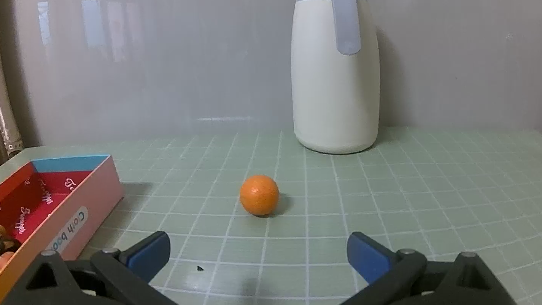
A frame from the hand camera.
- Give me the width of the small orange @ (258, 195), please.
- 38 millimetres.
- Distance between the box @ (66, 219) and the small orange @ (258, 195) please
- 189 millimetres.
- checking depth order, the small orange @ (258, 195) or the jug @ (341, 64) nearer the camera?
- The small orange.
